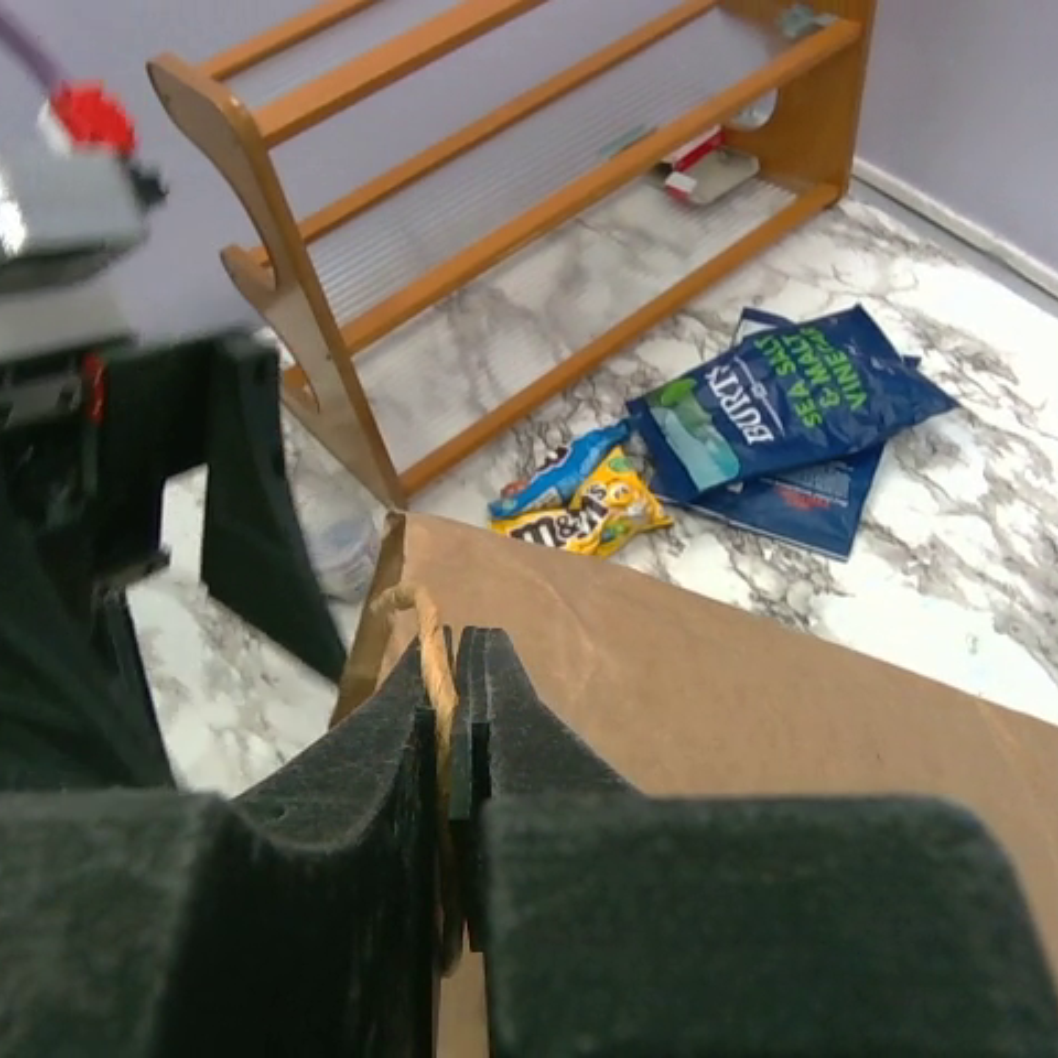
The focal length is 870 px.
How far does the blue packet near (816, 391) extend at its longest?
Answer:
I'd guess 18.0 cm.
